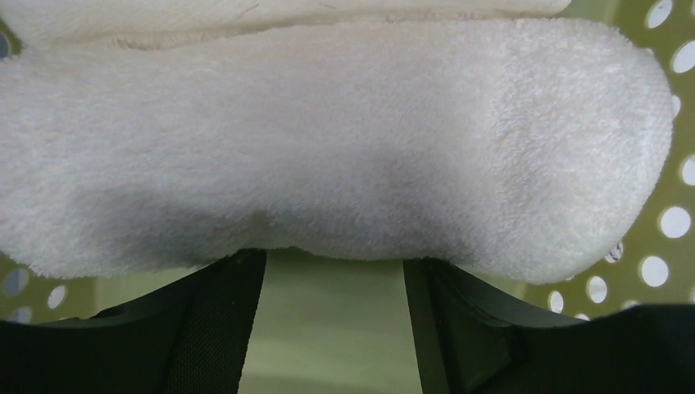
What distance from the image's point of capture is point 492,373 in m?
0.061

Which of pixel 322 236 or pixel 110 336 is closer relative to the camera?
pixel 110 336

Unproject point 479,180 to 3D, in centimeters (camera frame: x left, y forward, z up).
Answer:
(-3.6, 9.8, 0.6)

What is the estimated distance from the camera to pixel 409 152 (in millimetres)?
95

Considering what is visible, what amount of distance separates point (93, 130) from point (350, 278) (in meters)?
0.105

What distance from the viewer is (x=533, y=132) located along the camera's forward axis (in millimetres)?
96

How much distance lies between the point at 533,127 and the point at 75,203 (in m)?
0.123

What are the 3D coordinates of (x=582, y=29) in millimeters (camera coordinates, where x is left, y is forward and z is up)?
(-63, 95, 46)

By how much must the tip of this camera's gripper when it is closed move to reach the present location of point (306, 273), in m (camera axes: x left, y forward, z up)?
(0.012, 0.005, -0.013)

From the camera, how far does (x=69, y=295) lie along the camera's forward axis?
14.6cm

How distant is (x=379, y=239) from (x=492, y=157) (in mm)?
39

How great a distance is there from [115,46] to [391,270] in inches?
4.82

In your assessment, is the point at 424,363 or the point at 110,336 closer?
the point at 110,336

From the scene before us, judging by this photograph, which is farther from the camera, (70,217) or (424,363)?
(424,363)

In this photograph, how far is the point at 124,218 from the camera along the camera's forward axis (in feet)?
0.307

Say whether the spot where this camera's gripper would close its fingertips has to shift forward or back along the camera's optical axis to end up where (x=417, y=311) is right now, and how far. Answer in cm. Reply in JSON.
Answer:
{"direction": "back", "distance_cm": 2.6}

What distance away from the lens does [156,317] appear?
0.226ft

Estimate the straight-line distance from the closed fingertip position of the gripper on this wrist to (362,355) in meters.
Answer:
0.058

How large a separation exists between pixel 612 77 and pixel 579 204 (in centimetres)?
3.5

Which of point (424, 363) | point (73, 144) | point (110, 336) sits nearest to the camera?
point (110, 336)

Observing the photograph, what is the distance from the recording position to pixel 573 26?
9.6 centimetres

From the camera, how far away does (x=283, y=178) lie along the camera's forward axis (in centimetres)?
9.3

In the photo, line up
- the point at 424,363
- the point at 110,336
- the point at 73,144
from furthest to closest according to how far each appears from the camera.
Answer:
the point at 424,363 → the point at 73,144 → the point at 110,336

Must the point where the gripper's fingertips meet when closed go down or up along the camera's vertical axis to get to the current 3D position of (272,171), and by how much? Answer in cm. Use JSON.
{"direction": "up", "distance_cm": 2.6}

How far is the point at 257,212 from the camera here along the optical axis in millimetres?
96

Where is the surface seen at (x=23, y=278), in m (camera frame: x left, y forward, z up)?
(0.123, 0.132, -0.029)

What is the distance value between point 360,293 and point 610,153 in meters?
0.104
